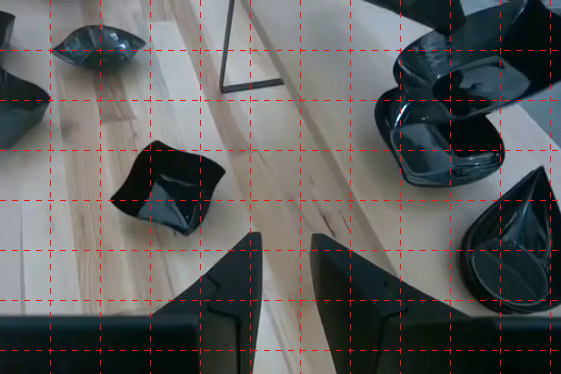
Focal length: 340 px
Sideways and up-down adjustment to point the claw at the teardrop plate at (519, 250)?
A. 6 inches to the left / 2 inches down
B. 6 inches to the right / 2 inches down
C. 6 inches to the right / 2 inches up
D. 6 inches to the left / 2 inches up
B.
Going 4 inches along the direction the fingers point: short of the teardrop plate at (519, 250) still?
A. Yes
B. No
B.
